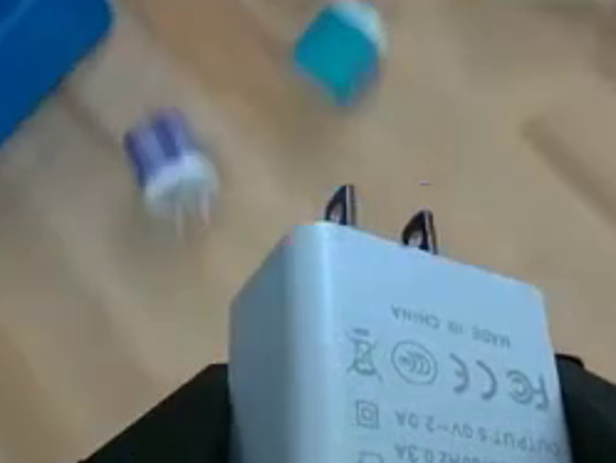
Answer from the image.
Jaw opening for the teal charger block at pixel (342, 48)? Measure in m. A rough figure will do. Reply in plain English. Best guess: 0.04 m.
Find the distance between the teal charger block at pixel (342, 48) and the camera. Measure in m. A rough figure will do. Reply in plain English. The camera is 0.33 m from the teal charger block at pixel (342, 48).
